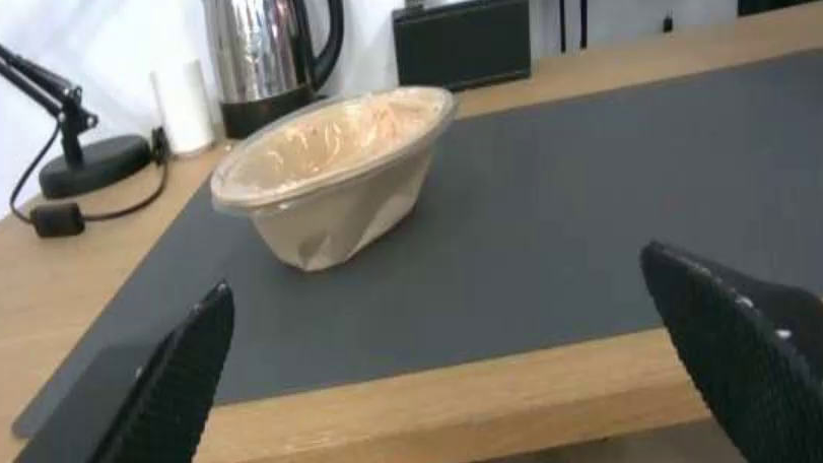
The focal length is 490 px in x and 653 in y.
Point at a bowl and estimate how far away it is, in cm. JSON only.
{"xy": [339, 171], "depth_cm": 30.9}
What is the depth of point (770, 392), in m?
0.08
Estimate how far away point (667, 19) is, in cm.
274.5
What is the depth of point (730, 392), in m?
0.09
